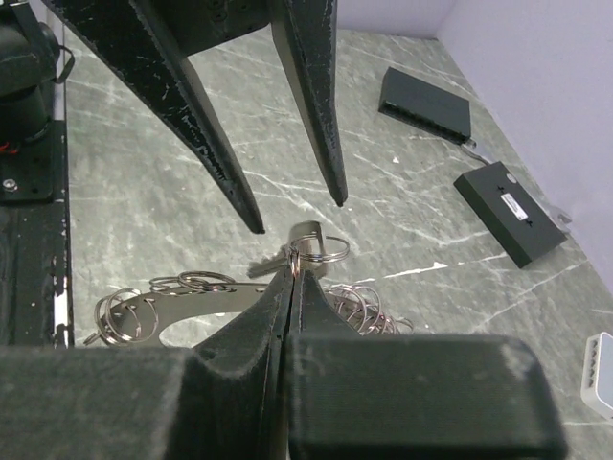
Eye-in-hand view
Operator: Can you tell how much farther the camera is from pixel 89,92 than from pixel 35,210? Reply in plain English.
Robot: Pixel 89,92 is more remote from the camera than pixel 35,210 by 10.3 cm.
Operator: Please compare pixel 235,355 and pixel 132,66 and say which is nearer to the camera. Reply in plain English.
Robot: Of the two, pixel 235,355 and pixel 132,66, the one nearest the camera is pixel 235,355.
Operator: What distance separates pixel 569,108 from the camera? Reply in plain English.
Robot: The camera sees pixel 569,108 at a depth of 65.3 cm.
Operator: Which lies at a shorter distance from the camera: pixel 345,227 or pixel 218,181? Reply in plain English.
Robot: Between pixel 345,227 and pixel 218,181, the lens is nearest to pixel 218,181.
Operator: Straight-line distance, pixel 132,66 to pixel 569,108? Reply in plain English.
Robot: distance from pixel 132,66 to pixel 569,108 is roughly 73.0 cm
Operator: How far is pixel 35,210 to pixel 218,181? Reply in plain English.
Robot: Pixel 218,181 lies at a distance from pixel 35,210 of about 36.7 cm.
